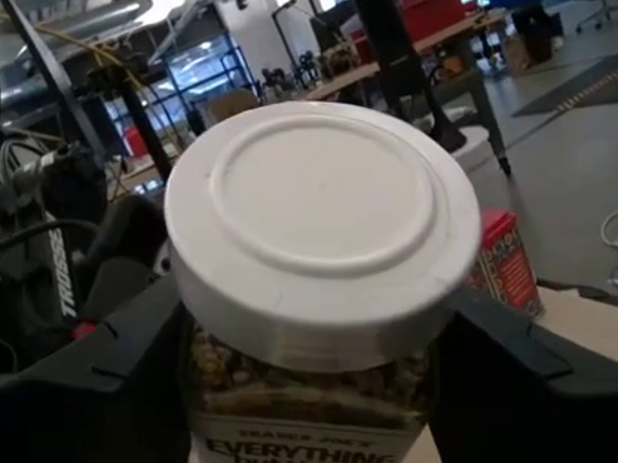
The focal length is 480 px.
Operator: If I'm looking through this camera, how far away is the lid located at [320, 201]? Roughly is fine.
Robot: 7 cm.
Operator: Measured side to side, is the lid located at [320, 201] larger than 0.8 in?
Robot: Yep.
